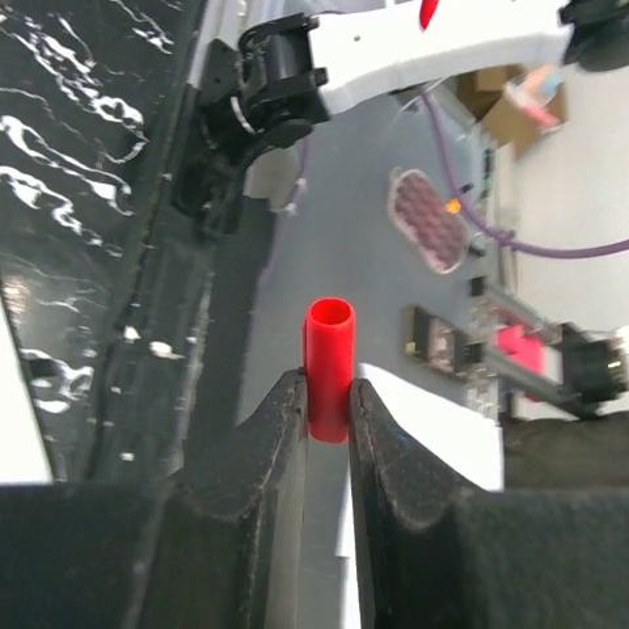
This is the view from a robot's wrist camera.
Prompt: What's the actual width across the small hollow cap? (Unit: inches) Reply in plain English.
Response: Edge to edge, the small hollow cap spans 0.5 inches.

